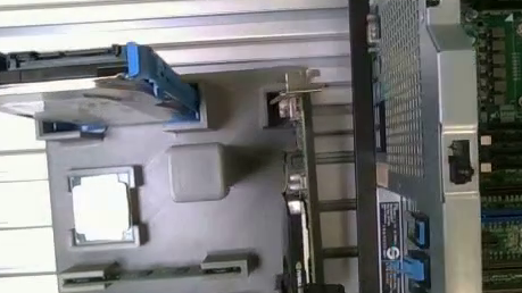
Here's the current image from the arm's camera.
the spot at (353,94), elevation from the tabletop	1.9 centimeters
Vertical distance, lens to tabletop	37.2 centimeters
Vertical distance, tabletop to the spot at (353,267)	0.0 centimeters
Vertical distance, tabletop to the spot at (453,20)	15.7 centimeters
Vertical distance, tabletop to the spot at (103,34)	0.0 centimeters
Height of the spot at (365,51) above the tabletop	2.1 centimeters
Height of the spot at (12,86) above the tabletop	15.7 centimeters
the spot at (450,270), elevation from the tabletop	17.2 centimeters
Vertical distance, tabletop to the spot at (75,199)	2.3 centimeters
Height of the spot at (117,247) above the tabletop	2.0 centimeters
